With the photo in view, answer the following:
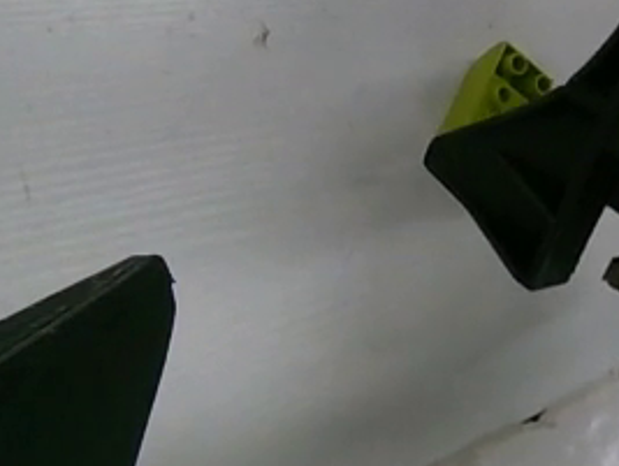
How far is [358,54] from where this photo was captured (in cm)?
36.0

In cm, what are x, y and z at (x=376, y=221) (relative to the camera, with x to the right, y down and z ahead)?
(2.7, -0.5, 36.5)

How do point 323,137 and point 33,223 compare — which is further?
point 323,137

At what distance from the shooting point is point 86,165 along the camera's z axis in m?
0.314

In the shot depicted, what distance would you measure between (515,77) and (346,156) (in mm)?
81

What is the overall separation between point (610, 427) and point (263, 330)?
190mm

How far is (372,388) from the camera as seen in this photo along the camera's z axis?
36.5cm

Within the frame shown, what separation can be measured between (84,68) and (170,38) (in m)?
0.031

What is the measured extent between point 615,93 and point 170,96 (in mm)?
155

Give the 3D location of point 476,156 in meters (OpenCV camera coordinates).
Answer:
(0.058, -0.027, 0.310)

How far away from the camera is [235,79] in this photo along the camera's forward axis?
33.6 centimetres

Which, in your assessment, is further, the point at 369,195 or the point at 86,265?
the point at 369,195

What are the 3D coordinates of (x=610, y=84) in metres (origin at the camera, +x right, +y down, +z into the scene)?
(0.090, -0.044, 0.259)

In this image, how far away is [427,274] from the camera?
1.236ft

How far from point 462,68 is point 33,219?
0.597ft

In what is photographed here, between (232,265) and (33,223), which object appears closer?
(33,223)

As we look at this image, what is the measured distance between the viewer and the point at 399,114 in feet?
1.209

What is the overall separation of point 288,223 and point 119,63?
0.272 feet

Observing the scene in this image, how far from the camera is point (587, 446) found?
0.418m

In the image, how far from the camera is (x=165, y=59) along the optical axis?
32.5 cm

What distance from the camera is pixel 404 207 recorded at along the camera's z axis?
0.371 m

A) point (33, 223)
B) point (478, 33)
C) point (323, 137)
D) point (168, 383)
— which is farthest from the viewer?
point (478, 33)

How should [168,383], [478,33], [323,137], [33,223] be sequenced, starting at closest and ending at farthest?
[33,223] → [168,383] → [323,137] → [478,33]
